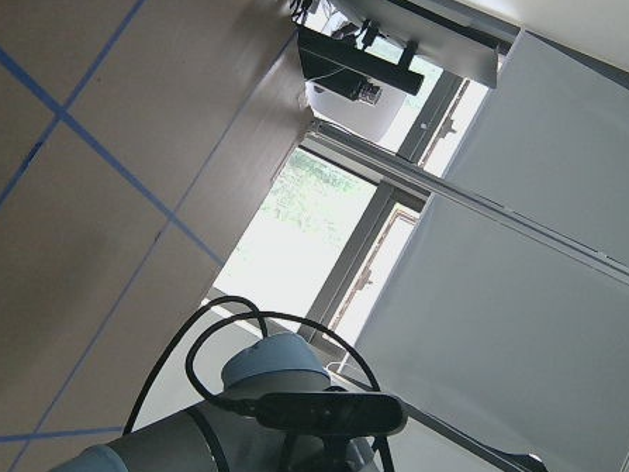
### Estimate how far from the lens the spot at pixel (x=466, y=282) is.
around 269.2 cm

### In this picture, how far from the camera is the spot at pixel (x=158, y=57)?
around 79.2 cm

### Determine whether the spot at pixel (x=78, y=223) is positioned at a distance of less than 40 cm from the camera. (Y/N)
N

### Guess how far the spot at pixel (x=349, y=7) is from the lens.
around 113.7 cm

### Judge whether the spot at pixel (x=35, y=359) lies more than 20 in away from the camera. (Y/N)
Y

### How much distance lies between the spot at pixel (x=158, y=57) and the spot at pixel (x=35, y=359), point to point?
around 44.3 cm

